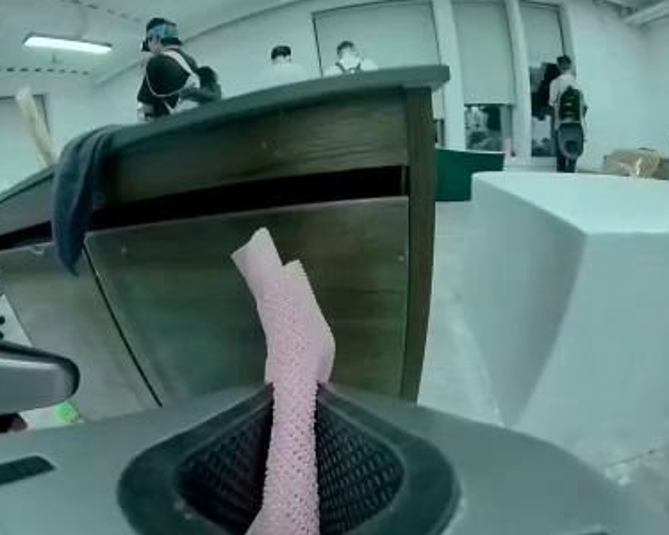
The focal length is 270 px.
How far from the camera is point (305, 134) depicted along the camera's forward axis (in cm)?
18.2

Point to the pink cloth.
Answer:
[288, 321]

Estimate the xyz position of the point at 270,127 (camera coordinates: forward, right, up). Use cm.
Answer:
(18.0, -4.5, 10.4)

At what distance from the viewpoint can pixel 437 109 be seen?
3.169 metres

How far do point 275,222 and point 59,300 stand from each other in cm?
39.9

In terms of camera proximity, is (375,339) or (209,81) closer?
(375,339)

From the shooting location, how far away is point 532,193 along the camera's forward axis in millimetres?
624

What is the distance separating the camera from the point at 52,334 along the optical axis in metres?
0.341

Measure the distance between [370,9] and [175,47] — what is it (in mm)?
2913

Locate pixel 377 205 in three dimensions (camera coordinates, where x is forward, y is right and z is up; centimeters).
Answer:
(20.2, 3.3, 4.6)

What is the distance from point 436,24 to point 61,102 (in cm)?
574.5

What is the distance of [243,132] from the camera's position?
0.183 meters

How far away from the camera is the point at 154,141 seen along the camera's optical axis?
18.8 centimetres

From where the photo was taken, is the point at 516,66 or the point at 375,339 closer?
the point at 375,339

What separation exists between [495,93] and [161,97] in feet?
12.381

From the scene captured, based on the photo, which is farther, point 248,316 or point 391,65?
point 391,65

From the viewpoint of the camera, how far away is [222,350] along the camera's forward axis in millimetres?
286

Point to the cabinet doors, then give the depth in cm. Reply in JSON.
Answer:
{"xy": [354, 266], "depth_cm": 22.5}

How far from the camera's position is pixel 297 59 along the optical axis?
2.998m
